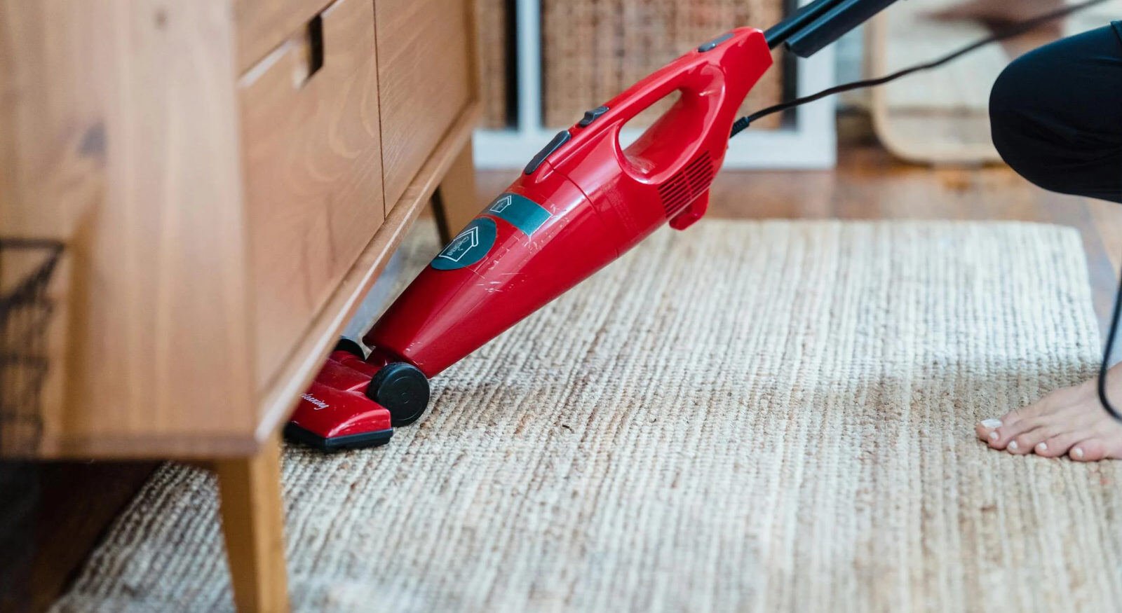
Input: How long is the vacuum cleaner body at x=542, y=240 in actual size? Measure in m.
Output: Looks like 0.537 m.
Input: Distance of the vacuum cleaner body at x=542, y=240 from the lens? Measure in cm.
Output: Roughly 152.3 cm from the viewpoint.
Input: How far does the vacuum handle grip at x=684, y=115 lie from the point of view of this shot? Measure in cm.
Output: 158.4 cm or so.
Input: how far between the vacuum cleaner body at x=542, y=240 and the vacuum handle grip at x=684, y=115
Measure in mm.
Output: Roughly 182 mm in a straight line.
